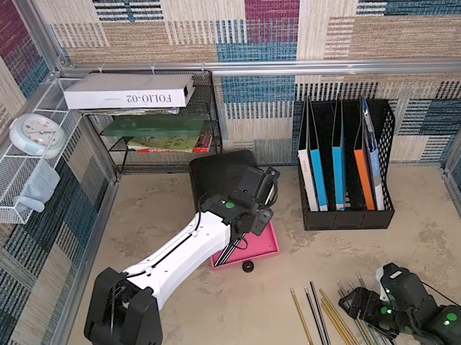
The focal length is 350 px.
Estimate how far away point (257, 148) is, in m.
1.21
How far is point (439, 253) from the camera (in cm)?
101.3
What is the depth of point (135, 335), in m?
0.45
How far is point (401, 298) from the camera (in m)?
0.63
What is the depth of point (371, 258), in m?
1.00
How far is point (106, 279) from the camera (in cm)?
47.3
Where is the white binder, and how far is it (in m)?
(306, 166), 0.882 m
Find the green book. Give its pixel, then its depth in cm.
(184, 124), 104.5 cm
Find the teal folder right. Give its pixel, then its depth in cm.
(339, 149), 84.2 cm
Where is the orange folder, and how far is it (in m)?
(359, 154), 0.867 m
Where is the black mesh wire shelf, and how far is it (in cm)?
(134, 140), 101.6 cm
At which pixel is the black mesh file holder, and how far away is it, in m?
(382, 111), 1.052 m
